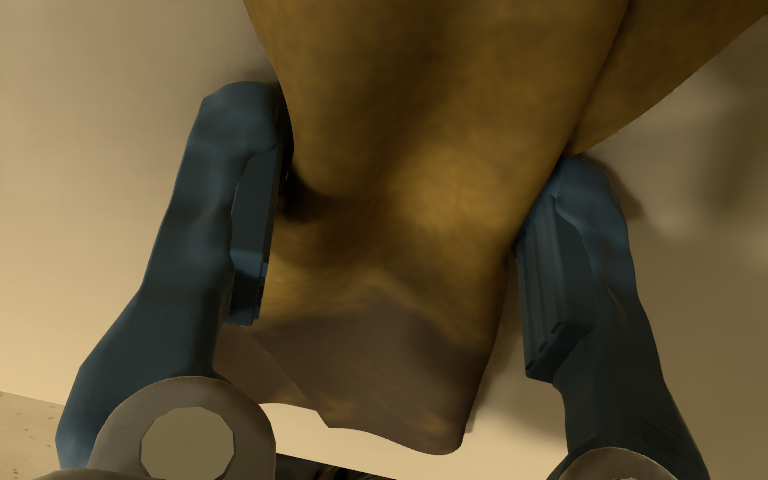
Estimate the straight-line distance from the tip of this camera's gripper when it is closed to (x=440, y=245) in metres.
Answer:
0.016

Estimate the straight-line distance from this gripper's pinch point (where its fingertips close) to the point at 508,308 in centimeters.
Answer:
5.0

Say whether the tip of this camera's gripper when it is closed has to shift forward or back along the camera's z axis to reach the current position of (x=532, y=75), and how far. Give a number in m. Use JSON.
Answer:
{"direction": "back", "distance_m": 0.027}

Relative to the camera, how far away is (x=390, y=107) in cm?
10.1

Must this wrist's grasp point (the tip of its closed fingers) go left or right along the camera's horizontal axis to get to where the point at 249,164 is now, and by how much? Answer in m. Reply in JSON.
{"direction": "left", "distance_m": 0.026}

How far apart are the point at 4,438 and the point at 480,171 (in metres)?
0.490

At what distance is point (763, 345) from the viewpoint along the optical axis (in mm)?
160

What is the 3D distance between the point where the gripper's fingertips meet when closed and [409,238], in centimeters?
1.6

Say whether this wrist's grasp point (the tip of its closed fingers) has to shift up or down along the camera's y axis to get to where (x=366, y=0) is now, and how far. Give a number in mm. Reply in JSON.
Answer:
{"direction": "up", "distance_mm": 20}

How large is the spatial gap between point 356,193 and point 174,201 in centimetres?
3.2

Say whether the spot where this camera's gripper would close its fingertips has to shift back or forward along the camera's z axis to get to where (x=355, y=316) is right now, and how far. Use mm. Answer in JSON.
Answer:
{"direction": "forward", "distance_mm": 29}

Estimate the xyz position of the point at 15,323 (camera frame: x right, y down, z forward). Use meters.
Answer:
(-0.095, 0.022, 0.163)

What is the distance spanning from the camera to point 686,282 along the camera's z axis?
14.5 centimetres

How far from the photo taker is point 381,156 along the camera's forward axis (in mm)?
108

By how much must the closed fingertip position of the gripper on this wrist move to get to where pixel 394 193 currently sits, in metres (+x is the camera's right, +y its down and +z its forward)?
(-0.003, 0.004, -0.001)

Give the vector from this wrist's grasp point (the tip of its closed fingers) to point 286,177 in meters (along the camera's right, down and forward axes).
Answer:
(-0.024, 0.000, 0.006)

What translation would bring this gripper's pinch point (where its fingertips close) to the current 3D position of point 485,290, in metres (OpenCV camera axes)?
(0.016, 0.023, 0.005)

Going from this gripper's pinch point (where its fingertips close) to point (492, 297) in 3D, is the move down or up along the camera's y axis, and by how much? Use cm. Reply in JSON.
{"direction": "down", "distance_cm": 2.5}

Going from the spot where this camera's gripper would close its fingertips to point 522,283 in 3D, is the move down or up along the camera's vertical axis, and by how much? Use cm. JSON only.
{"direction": "down", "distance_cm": 2.1}

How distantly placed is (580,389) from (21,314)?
138mm
